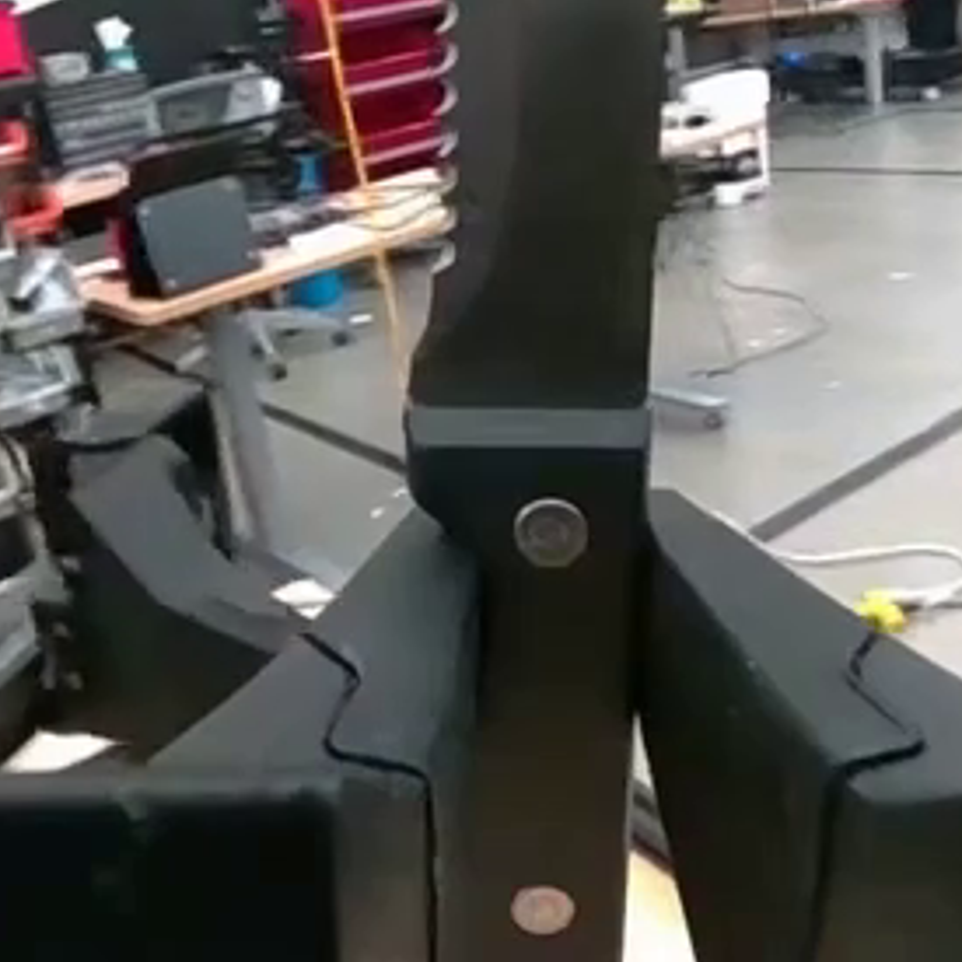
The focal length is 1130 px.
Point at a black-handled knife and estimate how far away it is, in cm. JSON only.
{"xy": [529, 236], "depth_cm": 8.7}
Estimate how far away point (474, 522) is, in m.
0.089
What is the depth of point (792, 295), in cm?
420.9
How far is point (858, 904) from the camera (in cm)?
5.7
